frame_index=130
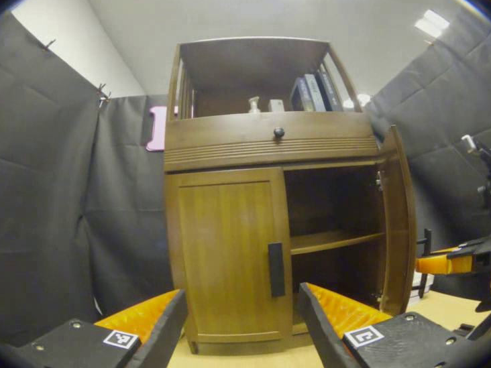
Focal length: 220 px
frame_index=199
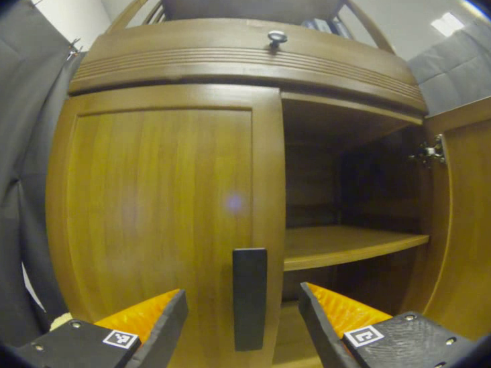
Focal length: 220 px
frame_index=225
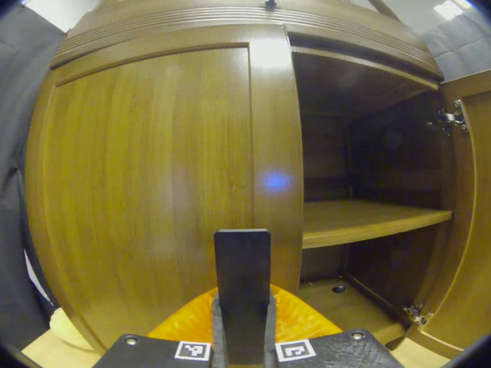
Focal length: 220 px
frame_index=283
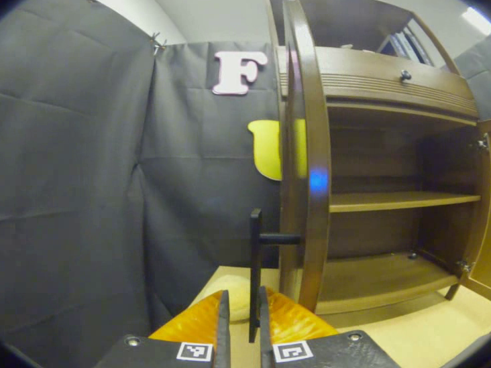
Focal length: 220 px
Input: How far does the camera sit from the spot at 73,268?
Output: 51.5cm
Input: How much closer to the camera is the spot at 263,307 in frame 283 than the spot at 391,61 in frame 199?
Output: 19.5cm
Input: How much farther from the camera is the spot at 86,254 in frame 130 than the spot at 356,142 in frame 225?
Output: 31.8cm
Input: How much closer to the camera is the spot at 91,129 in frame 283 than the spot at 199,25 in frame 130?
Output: 120.8cm
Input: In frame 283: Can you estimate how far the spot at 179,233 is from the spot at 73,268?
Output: 60.0cm
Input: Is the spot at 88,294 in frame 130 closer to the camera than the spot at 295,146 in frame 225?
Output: No
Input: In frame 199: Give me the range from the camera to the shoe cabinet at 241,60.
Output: 24.6cm
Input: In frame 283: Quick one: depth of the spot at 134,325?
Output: 67.0cm
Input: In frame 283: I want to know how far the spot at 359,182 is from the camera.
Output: 72.7cm
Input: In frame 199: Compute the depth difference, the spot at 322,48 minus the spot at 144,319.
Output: 17.8cm
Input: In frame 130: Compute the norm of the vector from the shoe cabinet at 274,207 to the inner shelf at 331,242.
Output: 19.6cm
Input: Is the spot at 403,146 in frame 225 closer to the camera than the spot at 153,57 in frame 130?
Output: Yes
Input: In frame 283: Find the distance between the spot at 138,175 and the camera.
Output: 95.4cm
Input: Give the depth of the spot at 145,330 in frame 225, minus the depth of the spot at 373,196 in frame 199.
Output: -30.4cm
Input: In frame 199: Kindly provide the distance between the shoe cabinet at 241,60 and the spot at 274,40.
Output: 6.7cm
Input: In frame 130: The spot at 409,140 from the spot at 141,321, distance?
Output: 155.6cm
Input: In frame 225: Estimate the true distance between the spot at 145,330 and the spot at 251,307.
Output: 14.5cm
